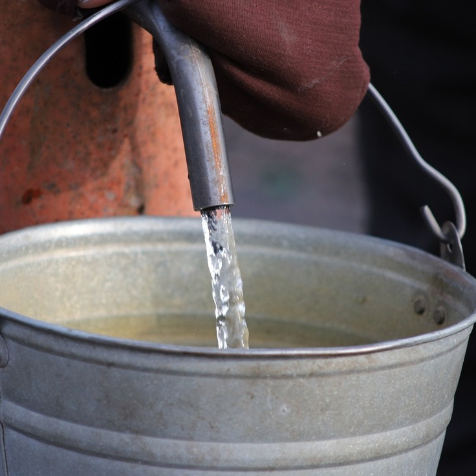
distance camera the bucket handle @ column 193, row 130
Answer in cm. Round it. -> 83 cm.
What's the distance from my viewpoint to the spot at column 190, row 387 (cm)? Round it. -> 75 cm.
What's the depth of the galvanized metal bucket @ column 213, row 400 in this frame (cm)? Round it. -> 76 cm.
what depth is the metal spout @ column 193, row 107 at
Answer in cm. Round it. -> 83 cm.
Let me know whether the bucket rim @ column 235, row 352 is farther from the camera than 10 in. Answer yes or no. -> Yes.
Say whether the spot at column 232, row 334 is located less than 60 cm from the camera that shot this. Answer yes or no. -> No.
